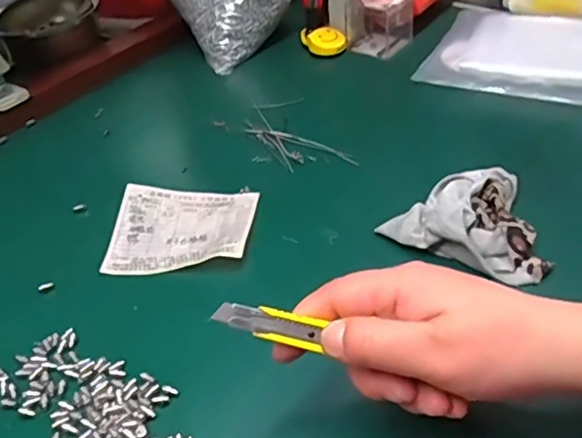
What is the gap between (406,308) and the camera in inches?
10.74

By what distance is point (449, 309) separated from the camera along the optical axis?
0.262 meters

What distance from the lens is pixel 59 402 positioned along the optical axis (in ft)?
1.155

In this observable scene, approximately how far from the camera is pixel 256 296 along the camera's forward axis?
0.406 metres

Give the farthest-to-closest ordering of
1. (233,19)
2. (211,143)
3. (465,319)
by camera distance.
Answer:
(233,19) > (211,143) > (465,319)

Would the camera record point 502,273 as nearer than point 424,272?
No

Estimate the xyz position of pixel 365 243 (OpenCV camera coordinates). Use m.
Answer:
(0.055, 0.018, 0.434)

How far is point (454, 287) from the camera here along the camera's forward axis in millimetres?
271

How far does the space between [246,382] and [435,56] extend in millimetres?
435

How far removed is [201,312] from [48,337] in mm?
101

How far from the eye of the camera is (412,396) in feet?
0.904

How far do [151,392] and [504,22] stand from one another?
561 millimetres

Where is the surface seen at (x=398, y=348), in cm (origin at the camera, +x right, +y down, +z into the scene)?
(4.7, 5.6, 25.9)

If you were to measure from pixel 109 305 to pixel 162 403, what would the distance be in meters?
0.095

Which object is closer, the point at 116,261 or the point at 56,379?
the point at 56,379

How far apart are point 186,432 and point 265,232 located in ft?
0.533

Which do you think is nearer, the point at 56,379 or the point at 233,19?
the point at 56,379

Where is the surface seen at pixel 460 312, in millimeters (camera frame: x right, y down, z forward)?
(74, 41, 260)

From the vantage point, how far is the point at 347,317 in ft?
0.935

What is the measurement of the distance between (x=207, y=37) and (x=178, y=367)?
42.8cm

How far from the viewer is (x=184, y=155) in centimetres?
54.5

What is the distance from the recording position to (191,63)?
28.26 inches

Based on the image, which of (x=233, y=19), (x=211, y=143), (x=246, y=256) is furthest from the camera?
(x=233, y=19)
